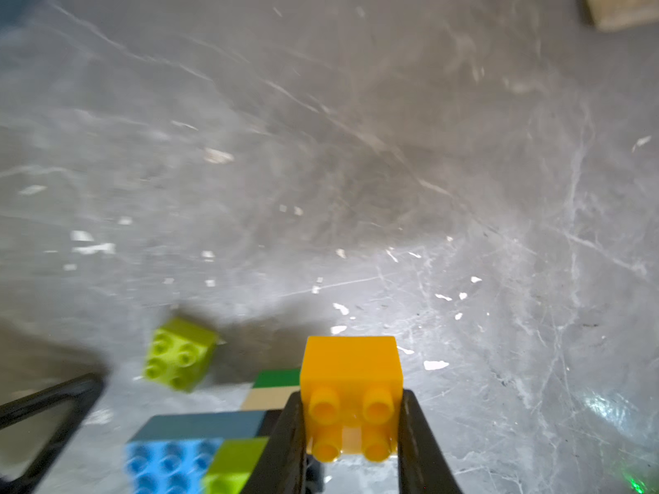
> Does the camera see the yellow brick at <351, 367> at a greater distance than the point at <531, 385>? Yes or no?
No
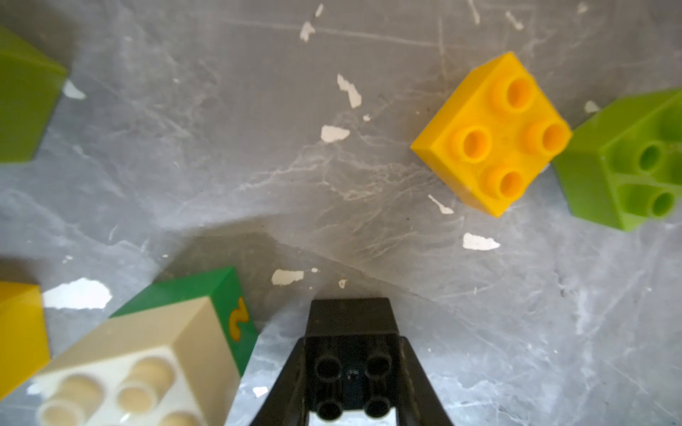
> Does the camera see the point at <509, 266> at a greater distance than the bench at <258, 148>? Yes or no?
Yes
